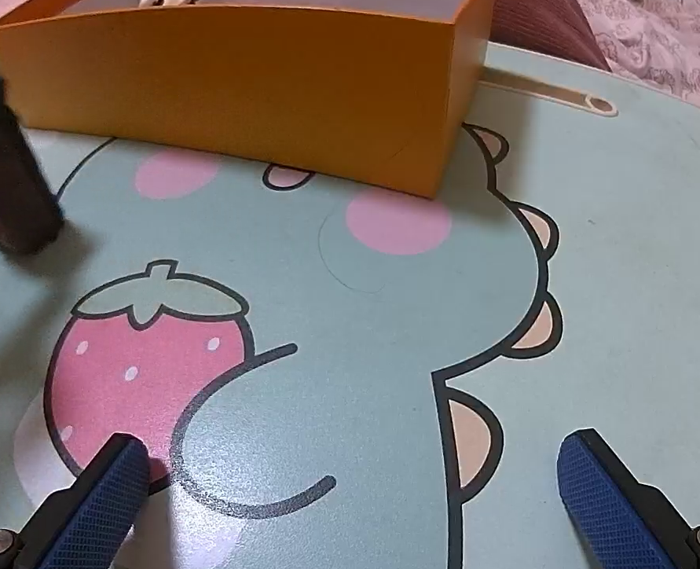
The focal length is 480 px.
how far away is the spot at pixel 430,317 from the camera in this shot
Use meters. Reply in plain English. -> The distance between the lens and the spot at pixel 430,317 is 0.138 meters.
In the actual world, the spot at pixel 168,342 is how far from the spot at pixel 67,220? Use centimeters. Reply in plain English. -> From the spot at pixel 168,342 to the spot at pixel 67,220 it is 8.2 centimeters.
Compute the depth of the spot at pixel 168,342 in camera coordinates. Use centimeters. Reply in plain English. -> Relative to the camera, the spot at pixel 168,342 sits at a depth of 13.3 centimeters.
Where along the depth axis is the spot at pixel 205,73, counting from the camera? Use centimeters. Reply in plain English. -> The spot at pixel 205,73 sits 15.7 centimeters from the camera.
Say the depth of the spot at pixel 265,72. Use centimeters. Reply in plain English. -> The spot at pixel 265,72 sits 14.9 centimeters from the camera.
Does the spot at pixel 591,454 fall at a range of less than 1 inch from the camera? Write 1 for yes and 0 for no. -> 0
